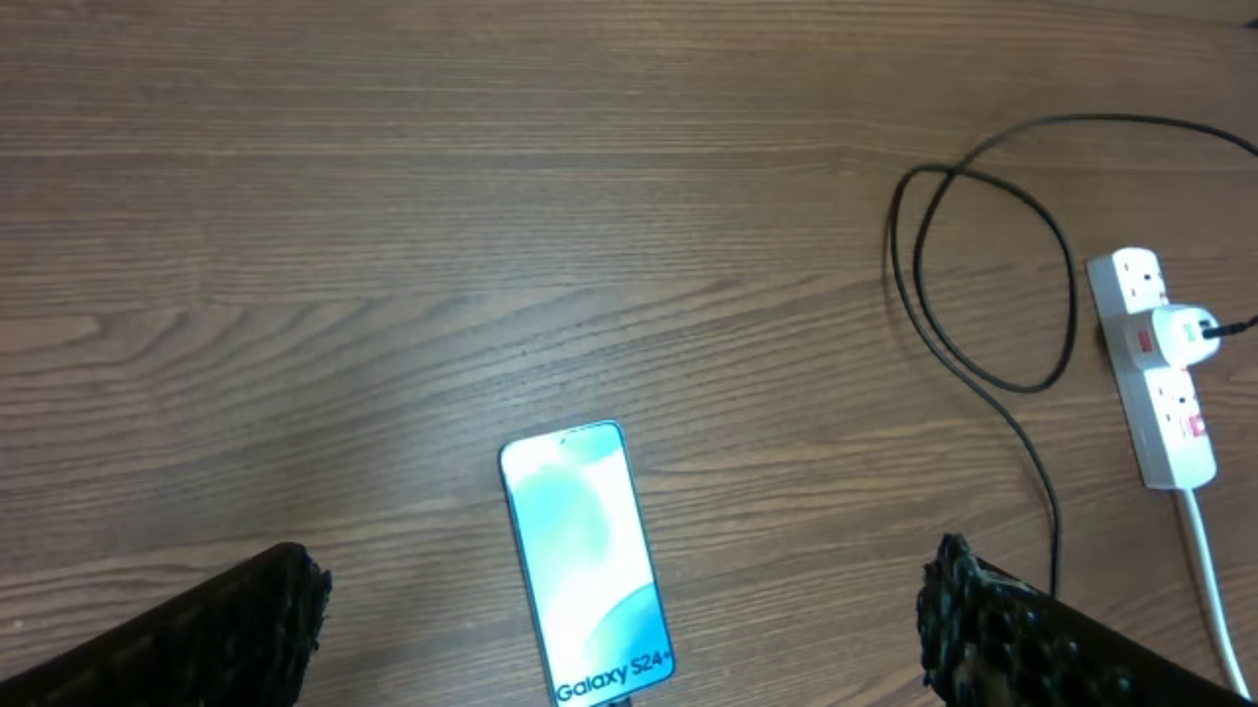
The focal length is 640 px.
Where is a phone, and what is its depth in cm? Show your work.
Position in the image: (600, 621)
Opposite edges: (524, 580), (647, 551)
Size in the image = sqrt((647 - 524)**2 + (580 - 551)**2) = 126 px
Actual size ~ 7.4 cm
Depth = focal length * actual size / size in the image = 640 * 7.4 / 126 = 37.6 cm
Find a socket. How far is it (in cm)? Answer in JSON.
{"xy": [1125, 273], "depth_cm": 54.1}
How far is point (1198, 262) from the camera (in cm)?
61.6
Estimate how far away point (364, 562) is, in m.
0.35
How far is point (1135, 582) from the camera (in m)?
0.52
